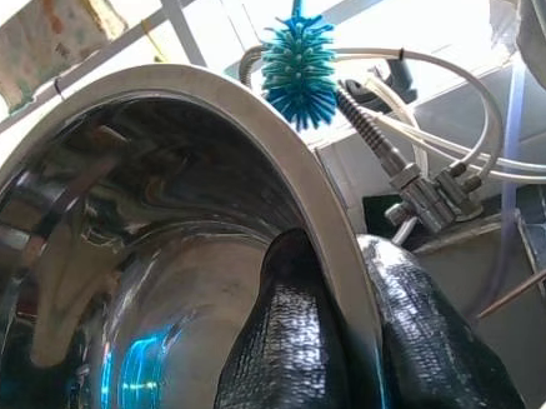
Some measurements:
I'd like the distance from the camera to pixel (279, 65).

Approximately 39.0 cm.

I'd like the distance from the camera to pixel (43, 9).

Approximately 67.2 cm.

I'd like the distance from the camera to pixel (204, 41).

Approximately 62.1 cm.

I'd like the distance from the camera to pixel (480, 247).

Approximately 47.8 cm.

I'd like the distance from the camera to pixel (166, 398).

Approximately 14.9 cm.

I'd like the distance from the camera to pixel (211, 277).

Approximately 14.9 cm.

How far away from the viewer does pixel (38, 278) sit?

Approximately 15.6 cm.

